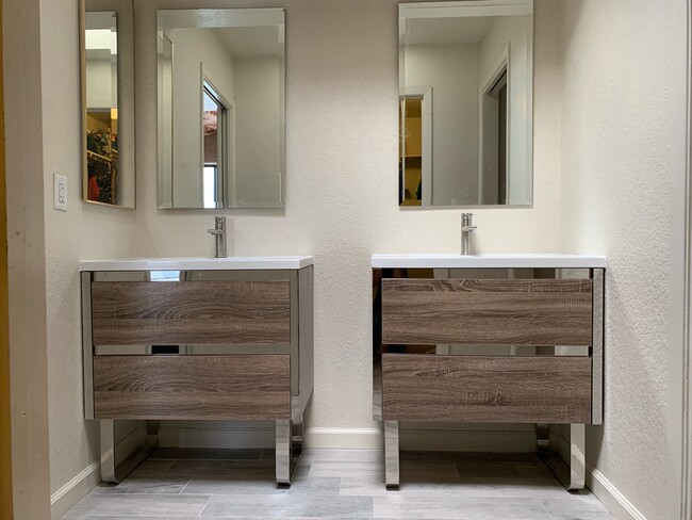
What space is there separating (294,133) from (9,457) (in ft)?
5.88

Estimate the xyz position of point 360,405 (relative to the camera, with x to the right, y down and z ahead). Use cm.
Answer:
(6, 64, 209)

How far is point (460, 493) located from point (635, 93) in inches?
56.5

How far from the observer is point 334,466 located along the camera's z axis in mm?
1931

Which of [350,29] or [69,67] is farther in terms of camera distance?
[350,29]

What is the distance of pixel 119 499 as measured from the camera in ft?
5.54

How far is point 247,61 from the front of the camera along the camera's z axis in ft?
6.80

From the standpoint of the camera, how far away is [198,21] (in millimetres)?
2086

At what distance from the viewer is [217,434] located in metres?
2.13

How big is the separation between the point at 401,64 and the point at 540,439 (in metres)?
1.71

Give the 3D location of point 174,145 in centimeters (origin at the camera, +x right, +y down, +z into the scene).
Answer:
(-76, -51, 211)

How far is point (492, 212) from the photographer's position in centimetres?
206

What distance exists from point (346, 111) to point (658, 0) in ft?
3.80

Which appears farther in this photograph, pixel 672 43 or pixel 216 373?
pixel 216 373

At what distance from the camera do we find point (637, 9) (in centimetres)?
138

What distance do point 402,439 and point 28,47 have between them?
77.6 inches

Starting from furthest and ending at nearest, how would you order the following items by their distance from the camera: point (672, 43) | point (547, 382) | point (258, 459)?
point (258, 459) > point (547, 382) > point (672, 43)

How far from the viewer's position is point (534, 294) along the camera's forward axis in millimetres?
1573

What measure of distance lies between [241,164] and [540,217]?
132cm

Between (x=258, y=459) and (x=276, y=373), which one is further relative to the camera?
(x=258, y=459)

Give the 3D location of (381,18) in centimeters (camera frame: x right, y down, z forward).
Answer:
(15, -104, 206)

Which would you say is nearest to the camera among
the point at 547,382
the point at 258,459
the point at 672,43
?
the point at 672,43

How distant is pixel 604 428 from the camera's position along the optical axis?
1.61 m
